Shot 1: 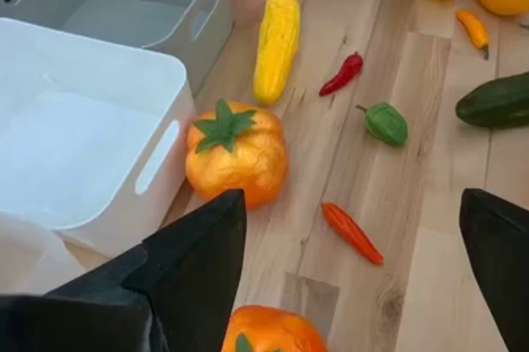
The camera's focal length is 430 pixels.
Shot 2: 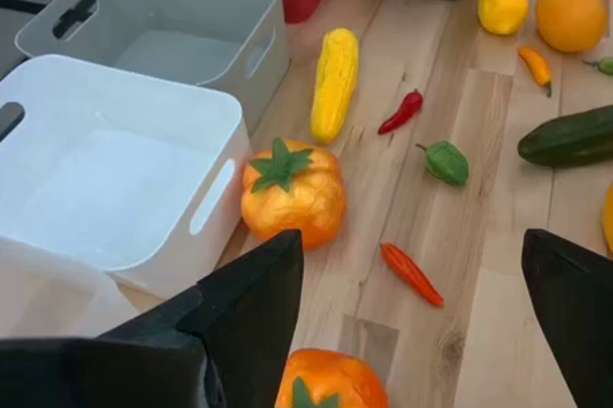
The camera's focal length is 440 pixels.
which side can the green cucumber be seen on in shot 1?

Right

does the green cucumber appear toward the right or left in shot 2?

Right

